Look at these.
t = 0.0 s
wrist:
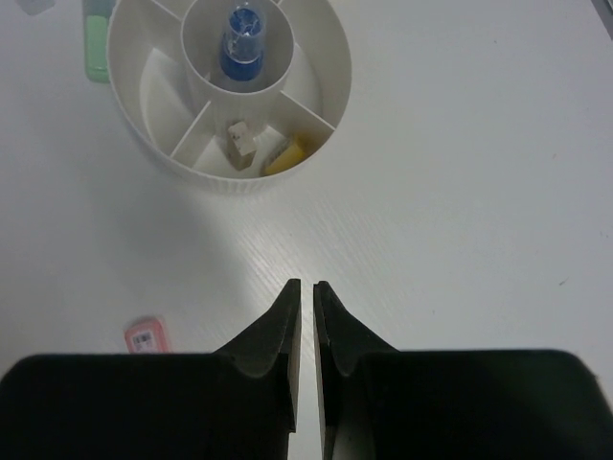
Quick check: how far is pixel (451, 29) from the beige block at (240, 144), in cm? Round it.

26 cm

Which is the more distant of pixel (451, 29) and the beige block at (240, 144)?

pixel (451, 29)

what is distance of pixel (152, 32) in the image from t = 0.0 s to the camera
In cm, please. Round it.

25 cm

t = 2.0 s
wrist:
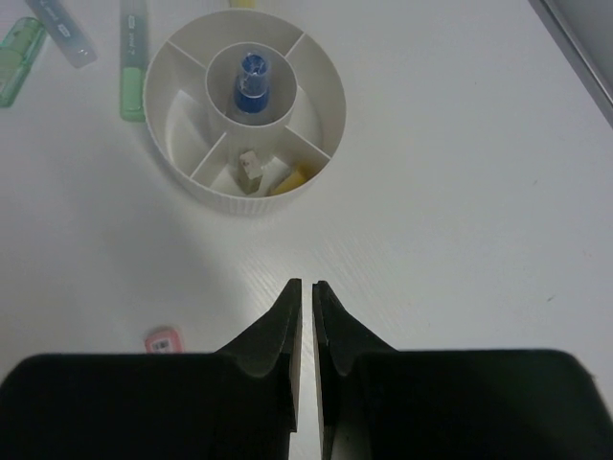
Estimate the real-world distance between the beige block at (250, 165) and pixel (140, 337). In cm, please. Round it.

18 cm

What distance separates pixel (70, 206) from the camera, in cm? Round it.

32 cm

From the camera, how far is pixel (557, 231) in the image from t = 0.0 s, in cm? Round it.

39 cm

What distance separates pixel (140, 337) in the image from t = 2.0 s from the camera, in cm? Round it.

32 cm

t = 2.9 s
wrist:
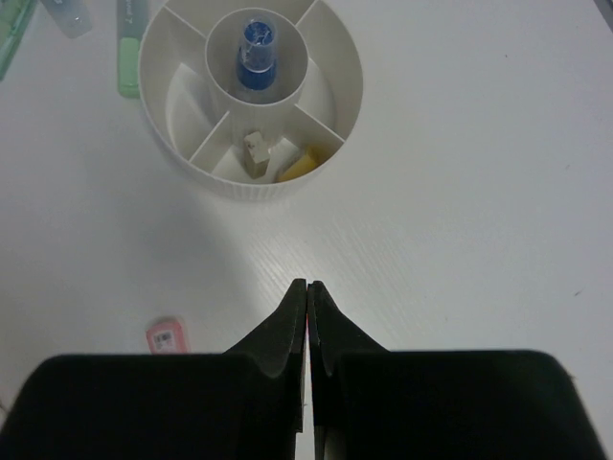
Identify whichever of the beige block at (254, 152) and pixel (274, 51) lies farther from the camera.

the beige block at (254, 152)

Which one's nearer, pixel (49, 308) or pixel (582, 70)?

pixel (49, 308)

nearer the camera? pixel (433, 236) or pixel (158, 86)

pixel (158, 86)

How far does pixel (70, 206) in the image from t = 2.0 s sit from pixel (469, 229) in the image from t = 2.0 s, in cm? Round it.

39 cm

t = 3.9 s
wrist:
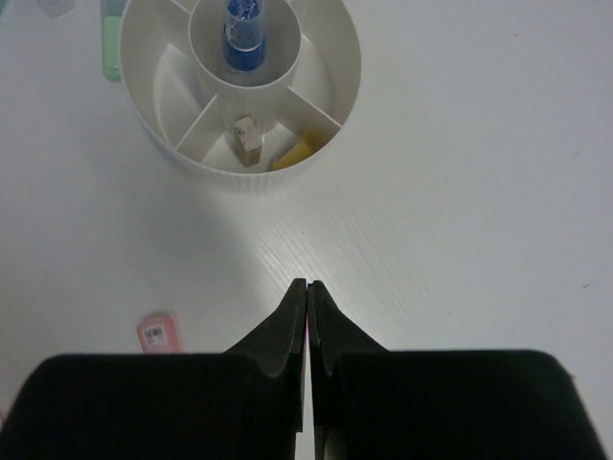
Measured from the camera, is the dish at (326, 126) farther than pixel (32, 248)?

no

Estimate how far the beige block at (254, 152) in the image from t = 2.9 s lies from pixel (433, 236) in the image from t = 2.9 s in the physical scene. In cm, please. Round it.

19 cm

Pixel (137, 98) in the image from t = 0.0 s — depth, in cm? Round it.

27 cm

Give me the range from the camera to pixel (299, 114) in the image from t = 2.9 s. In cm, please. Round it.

26 cm

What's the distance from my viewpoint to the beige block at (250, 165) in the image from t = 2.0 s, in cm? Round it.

29 cm

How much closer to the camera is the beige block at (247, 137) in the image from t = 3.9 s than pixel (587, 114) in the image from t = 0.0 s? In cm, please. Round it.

16 cm

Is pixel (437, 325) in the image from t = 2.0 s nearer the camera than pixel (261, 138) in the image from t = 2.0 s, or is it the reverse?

pixel (261, 138) in the image from t = 2.0 s

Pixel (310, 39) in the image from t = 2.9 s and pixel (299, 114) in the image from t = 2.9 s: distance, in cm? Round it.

9 cm

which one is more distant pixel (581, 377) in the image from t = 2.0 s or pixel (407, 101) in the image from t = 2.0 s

pixel (407, 101) in the image from t = 2.0 s

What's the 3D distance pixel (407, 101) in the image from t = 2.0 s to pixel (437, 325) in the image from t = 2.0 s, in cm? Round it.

24 cm

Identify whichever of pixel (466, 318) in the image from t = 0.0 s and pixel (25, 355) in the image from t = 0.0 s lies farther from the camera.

pixel (466, 318) in the image from t = 0.0 s

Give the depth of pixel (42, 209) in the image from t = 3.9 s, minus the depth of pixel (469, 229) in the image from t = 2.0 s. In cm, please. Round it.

-12 cm

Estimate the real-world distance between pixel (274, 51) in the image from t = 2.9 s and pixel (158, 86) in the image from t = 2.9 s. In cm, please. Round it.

13 cm

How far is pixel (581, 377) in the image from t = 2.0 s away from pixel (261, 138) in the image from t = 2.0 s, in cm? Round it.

26 cm

